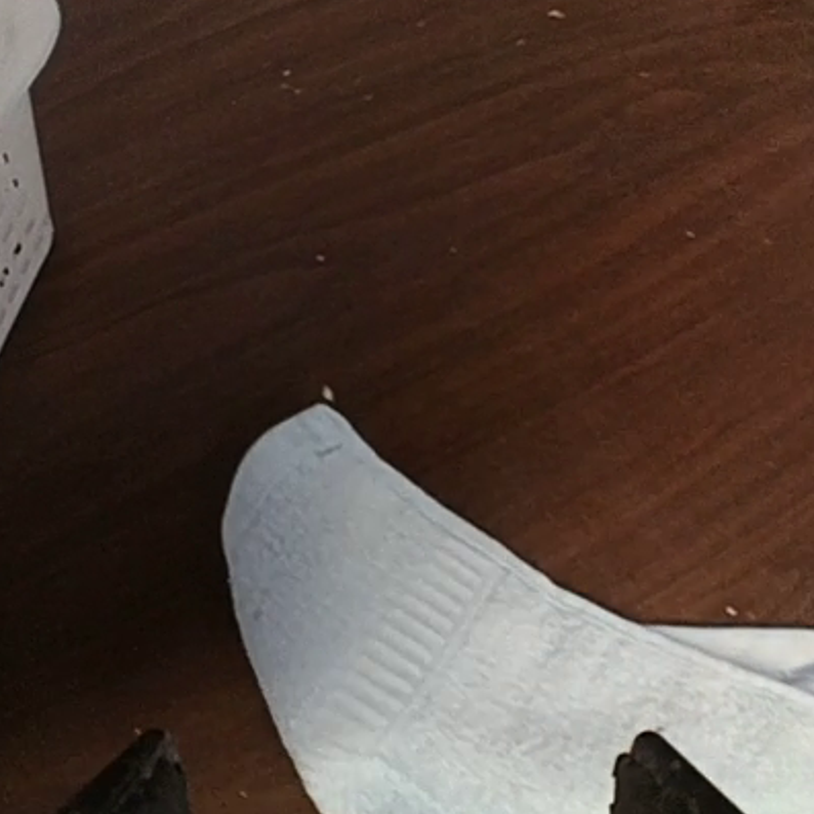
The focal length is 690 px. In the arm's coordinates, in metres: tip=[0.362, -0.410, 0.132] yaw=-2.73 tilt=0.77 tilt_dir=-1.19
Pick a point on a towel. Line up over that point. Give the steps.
Towel: pixel (454, 698)
Where the gripper would land: (389, 715)
Offset right in the image ≈ 0.019 m
Offset up in the image ≈ 0.006 m
Image right, in the arm's axes = (cos(yaw), sin(yaw)) = (cos(-2.73), sin(-2.73)) = (-0.916, -0.400)
Image up, in the arm's axes = (-sin(yaw), cos(yaw)) = (0.400, -0.916)
Move = offset right × image right + offset up × image up = 0.019 × (-0.916, -0.400) + 0.006 × (0.400, -0.916) = (-0.015, -0.013) m
New position = tip + move = (0.362, -0.410) + (-0.015, -0.013) = (0.347, -0.423) m
Length of the move = √((-0.015)² + (-0.013)²) = 0.01985 m
Already lined up (within 0.02 m)? 0.01985 < 0.02, so yes
